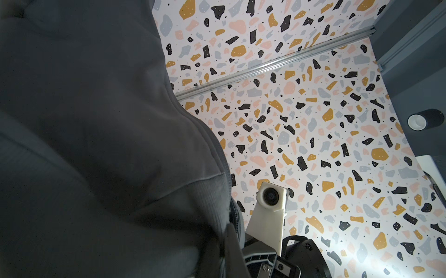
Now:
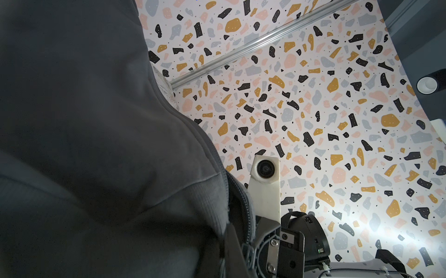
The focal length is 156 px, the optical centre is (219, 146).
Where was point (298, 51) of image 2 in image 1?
[297, 79]
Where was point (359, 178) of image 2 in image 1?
[349, 207]
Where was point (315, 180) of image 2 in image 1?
[306, 204]
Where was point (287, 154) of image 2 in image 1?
[281, 176]
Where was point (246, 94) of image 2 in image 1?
[246, 114]
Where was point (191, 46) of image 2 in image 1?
[198, 64]
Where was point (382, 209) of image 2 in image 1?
[369, 240]
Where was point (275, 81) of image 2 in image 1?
[274, 104]
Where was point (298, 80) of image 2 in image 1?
[295, 106]
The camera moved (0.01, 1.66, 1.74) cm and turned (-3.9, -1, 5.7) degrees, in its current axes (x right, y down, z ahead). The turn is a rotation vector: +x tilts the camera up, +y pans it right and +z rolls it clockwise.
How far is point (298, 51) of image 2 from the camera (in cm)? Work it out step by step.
Same point in image 1: (297, 79)
Lens distortion: small, but non-square pixels can throw off triangulation
Depth ≈ 69.2 cm
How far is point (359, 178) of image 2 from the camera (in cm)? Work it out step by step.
Same point in image 1: (349, 207)
Lens distortion: small
Without the rotation = (349, 207) rotated by (3.9, 1, -5.7) degrees = (356, 183)
Shift in y = 183 − 178 = 5 px, too small to triangulate
Depth ≈ 62.2 cm
